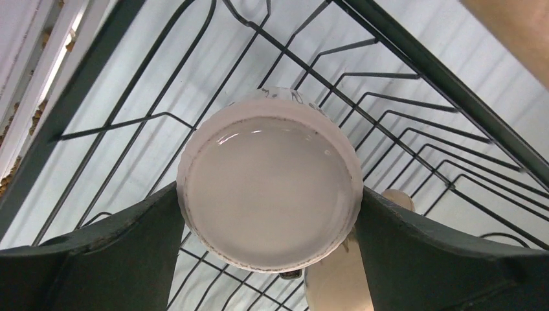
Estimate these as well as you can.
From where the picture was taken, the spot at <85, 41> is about 24 cm away.
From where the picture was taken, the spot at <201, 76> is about 25 cm away.
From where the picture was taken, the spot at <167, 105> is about 26 cm away.
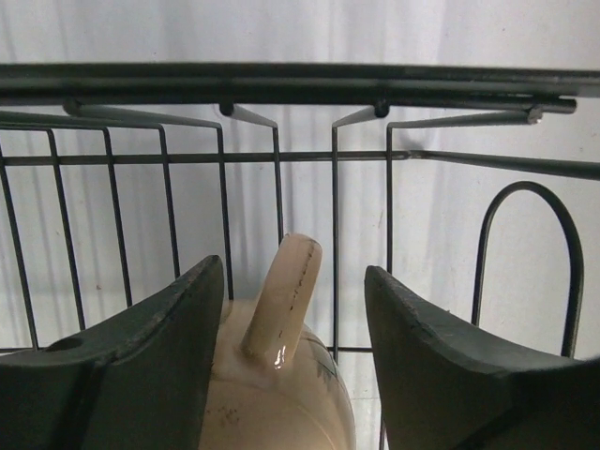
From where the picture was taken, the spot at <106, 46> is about 20 cm away.
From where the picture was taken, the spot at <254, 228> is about 22 cm away.
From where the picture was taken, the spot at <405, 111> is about 20 cm away.
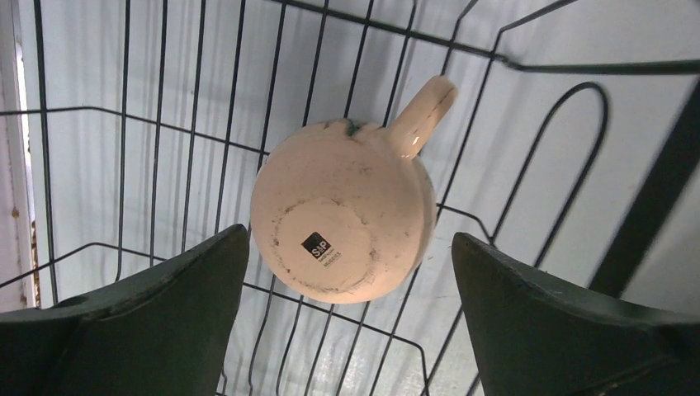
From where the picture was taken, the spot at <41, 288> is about 36 cm away.
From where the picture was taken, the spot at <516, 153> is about 25 cm away.
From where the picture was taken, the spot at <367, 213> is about 15 cm away.
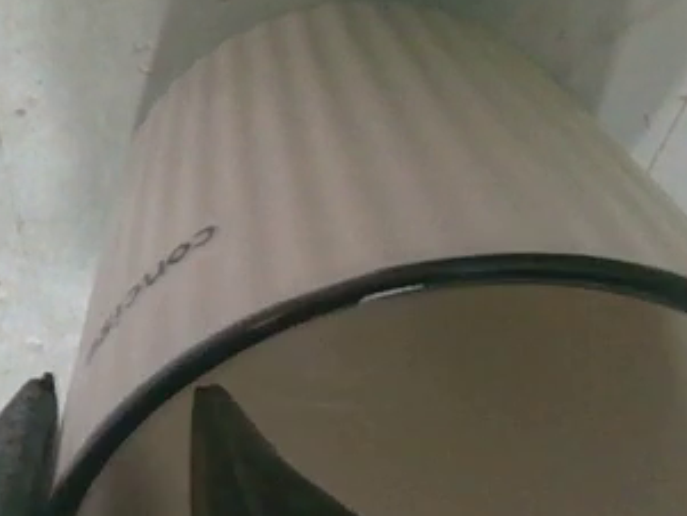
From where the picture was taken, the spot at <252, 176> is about 11 cm away.
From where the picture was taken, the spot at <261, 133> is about 13 cm away.
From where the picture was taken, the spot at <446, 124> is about 12 cm away.
